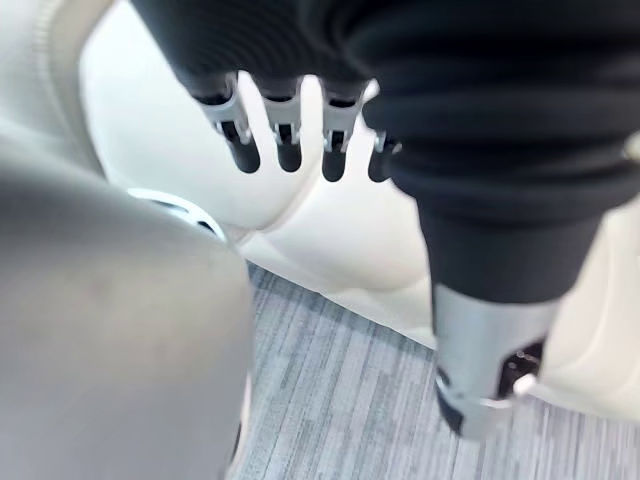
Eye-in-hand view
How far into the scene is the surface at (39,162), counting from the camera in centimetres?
I'd say 19.0 cm.
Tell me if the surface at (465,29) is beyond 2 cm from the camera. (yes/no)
Yes
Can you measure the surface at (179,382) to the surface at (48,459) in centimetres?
~5.1 cm
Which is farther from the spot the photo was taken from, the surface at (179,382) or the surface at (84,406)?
The surface at (179,382) is deeper.
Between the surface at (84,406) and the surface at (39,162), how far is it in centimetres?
Looks like 16.6 cm.
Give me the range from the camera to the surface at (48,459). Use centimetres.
It's roughly 10.0 cm from the lens.
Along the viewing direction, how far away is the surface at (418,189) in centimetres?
5.3 cm, roughly.
